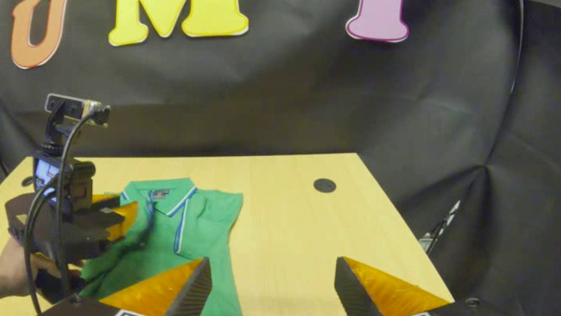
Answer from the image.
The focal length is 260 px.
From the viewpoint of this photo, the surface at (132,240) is 390 millimeters away.
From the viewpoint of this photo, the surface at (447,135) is 605 millimeters away.
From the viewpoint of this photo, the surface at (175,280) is 110 millimeters away.
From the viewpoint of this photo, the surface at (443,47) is 491 millimeters away.
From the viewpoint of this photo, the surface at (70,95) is 492 millimeters away.
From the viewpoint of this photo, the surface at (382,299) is 90 millimeters away.
